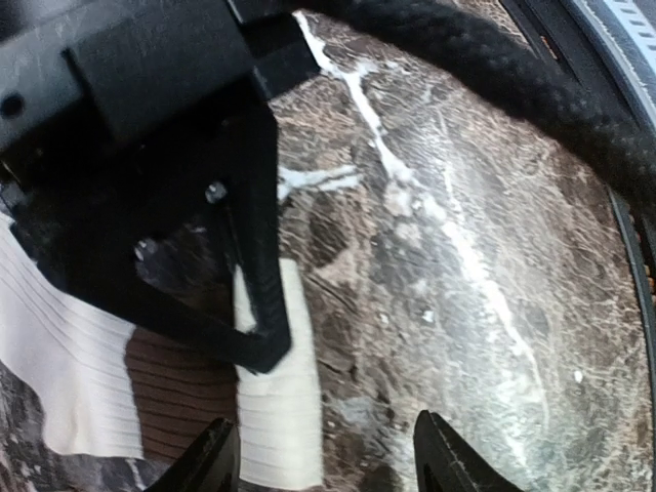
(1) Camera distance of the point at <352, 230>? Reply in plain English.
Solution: I'd estimate 131 millimeters.
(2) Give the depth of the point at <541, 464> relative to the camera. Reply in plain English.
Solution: Somewhere near 103 millimeters.
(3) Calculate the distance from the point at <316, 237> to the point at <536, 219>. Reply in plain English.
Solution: It comes to 89 millimeters.
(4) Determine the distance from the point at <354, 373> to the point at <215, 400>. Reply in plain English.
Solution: About 53 millimeters, straight-line.
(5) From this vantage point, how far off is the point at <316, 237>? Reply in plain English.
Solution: About 133 millimeters.
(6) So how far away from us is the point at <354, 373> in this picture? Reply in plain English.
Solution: Around 121 millimeters.
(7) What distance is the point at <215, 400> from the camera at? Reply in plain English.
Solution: 121 millimeters or so.
